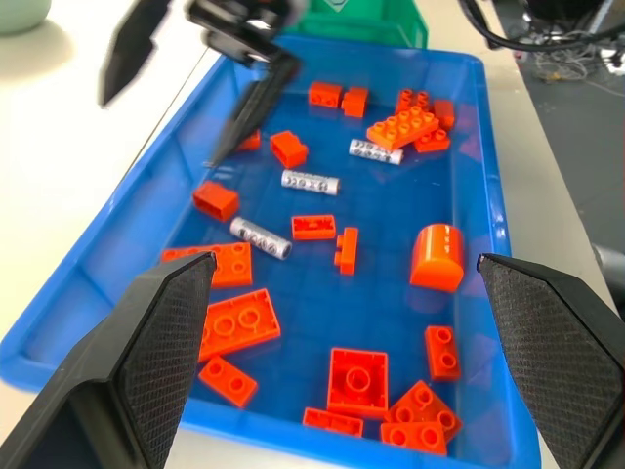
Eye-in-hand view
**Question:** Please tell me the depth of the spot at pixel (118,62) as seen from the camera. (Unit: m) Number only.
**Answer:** 0.214

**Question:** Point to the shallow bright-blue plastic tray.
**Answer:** (97,276)

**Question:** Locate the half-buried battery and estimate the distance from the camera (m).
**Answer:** not visible

